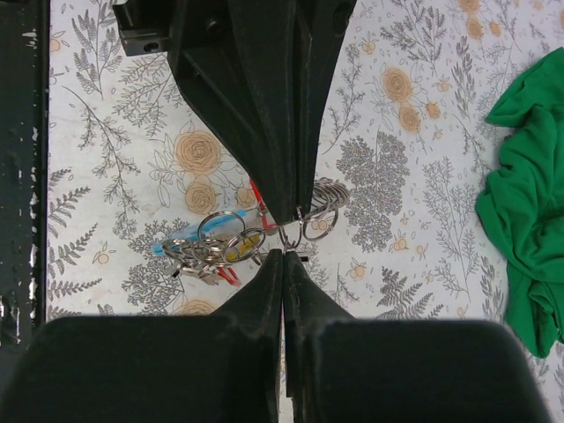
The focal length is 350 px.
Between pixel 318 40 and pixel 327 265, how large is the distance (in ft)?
0.809

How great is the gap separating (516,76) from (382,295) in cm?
35.7

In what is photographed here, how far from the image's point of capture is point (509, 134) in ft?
1.438

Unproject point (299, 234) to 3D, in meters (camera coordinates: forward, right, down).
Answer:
(0.324, 0.013, 0.018)

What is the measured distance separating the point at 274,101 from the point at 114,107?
0.220 m

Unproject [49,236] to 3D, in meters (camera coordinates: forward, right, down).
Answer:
(0.255, -0.176, 0.016)

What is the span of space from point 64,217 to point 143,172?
0.219ft

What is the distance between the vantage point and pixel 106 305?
26.4cm

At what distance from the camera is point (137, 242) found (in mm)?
276

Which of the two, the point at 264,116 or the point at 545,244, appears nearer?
the point at 264,116

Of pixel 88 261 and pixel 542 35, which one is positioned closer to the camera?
pixel 88 261

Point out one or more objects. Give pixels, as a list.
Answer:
- keys (189, 248)
- keyring (310, 219)

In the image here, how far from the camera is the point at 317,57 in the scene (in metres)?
0.115

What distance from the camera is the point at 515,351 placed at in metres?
0.032

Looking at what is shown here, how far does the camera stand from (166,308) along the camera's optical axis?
0.279m

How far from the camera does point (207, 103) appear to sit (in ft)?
0.490

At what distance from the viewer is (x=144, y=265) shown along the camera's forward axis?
27.6cm

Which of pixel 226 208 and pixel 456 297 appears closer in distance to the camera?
pixel 226 208
